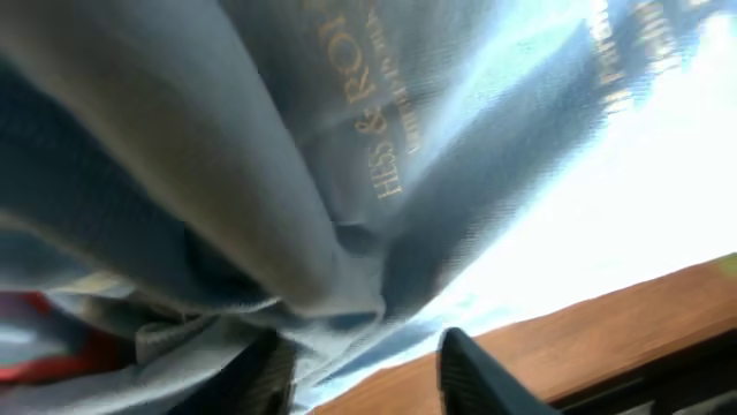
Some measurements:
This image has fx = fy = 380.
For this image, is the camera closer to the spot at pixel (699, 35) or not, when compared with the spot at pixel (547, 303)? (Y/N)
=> Y
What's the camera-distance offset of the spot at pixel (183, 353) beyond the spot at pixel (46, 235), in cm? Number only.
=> 3.4
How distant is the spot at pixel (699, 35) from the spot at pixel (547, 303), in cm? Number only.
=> 10.2
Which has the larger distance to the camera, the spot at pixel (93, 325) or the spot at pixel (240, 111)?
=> spot at pixel (93, 325)
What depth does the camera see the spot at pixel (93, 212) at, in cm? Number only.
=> 7.4
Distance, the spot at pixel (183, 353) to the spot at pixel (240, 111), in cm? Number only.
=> 7.8
